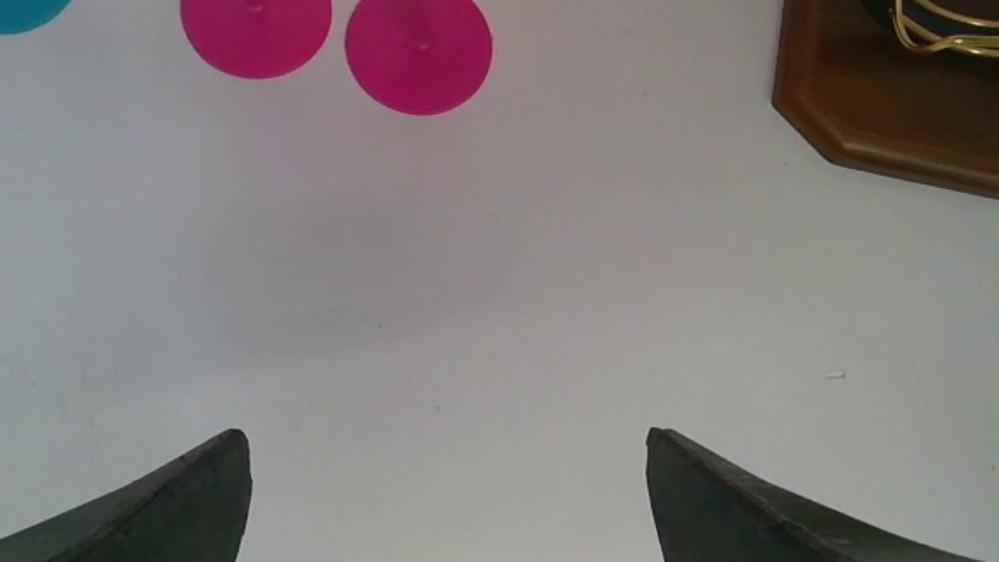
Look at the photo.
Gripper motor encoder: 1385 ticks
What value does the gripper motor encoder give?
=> The gripper motor encoder reads 1385 ticks.
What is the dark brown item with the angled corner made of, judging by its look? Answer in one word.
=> Wood
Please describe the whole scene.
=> A mostly bare white surface is seen from above, with two dark gripper fingers reaching in from the bottom corners. Two bright pink discs and part of a blue one sit along the top edge towards the left. At the top right is part of a brown wooden-looking base with gold-coloured wire on it.
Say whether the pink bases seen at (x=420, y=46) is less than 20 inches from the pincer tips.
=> yes
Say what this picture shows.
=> A gripper's two dark fingers are over a pale tabletop with pink and blue round items and a brown wooden-looking base at its far edge.
